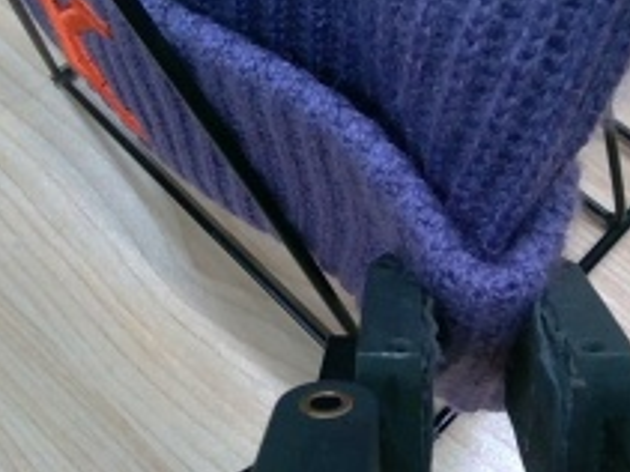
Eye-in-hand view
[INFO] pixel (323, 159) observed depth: 4.2 inches
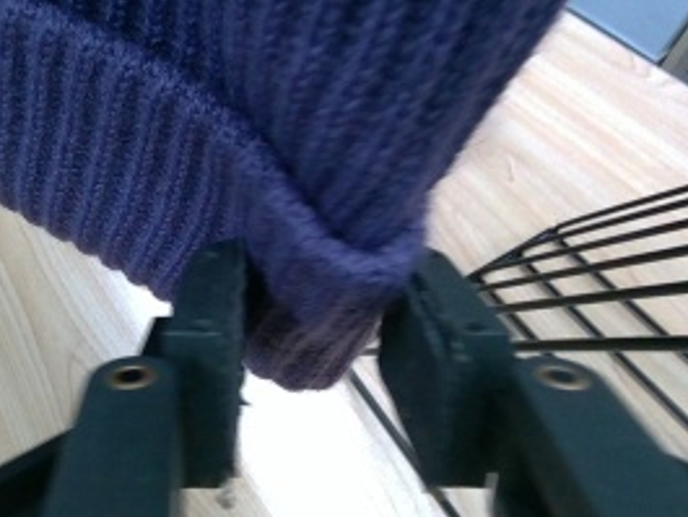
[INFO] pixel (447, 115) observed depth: 3.7 inches
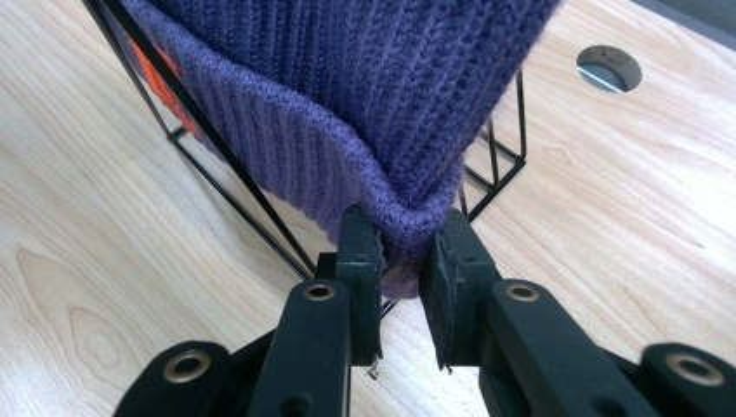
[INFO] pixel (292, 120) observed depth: 4.1 inches
